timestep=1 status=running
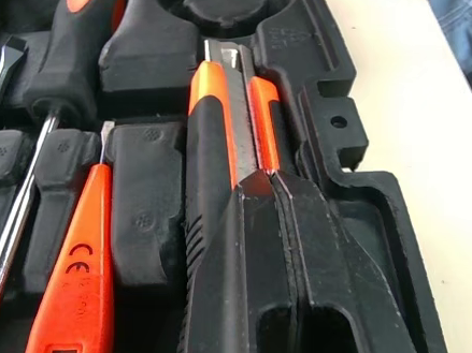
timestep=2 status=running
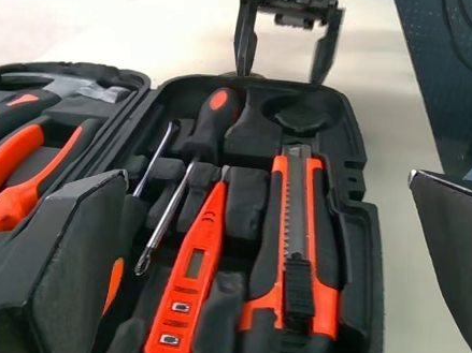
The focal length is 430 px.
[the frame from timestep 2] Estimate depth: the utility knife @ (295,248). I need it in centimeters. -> 19.4 cm
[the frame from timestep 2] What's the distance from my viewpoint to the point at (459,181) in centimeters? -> 8.7 cm
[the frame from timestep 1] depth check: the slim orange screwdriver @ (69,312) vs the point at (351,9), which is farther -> the point at (351,9)
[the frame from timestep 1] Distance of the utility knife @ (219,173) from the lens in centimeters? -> 11.4 cm
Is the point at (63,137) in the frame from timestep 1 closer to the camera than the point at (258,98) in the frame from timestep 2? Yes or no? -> yes
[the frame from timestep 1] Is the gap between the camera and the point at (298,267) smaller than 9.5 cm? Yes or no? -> yes
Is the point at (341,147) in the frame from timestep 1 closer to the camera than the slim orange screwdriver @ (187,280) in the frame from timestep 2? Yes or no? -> yes
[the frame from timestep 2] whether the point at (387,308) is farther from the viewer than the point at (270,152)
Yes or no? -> no
